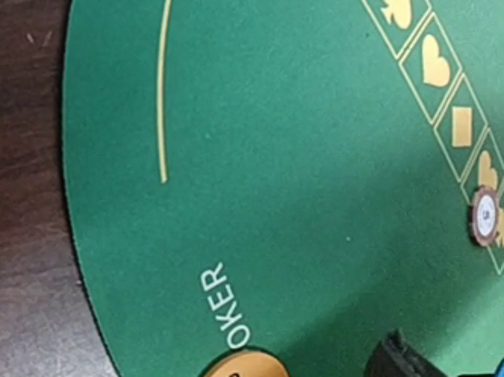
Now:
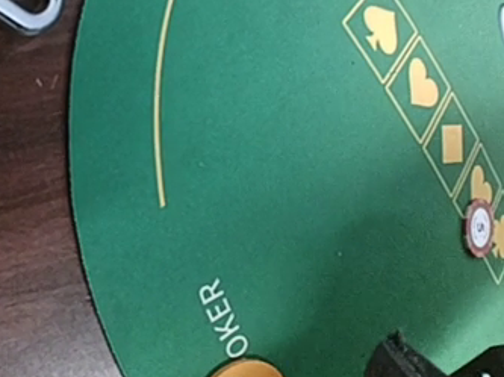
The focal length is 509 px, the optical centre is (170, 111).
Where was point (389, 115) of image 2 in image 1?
[402, 93]
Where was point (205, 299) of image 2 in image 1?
[206, 284]
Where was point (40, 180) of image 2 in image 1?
[28, 149]
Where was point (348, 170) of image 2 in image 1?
[360, 149]
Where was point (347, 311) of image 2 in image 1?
[353, 299]
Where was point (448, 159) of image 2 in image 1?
[458, 143]
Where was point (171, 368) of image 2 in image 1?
[168, 360]
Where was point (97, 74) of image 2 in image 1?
[96, 32]
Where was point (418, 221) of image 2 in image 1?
[426, 206]
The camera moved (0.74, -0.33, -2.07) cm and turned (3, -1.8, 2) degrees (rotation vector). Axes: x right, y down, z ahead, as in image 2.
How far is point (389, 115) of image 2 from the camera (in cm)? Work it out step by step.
Same point in image 1: (402, 93)
Lens distortion: too large to triangulate
Depth by eye ≈ 26.6 cm
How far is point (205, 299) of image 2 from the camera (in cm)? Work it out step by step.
Same point in image 1: (206, 284)
Lens distortion: too large to triangulate
Depth by eye ≈ 19.9 cm
